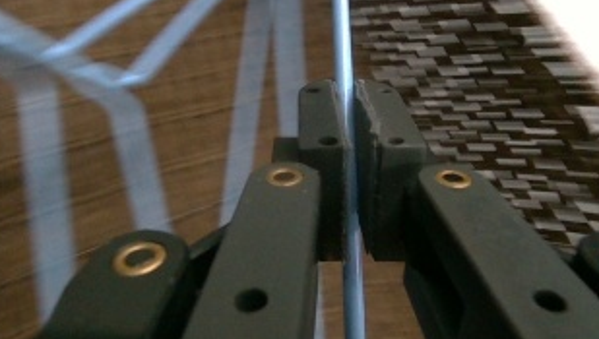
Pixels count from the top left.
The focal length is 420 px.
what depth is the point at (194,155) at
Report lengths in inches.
Maybe 8.8 inches.
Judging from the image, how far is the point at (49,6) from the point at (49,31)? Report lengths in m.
Best guess: 0.018 meters.
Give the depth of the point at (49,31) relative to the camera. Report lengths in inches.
Close to 8.9 inches.
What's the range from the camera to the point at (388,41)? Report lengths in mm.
The camera is 273 millimeters from the point at (388,41).
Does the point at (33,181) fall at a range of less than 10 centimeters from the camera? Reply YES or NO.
NO.
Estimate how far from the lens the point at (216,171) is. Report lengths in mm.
Estimated at 224 millimeters.
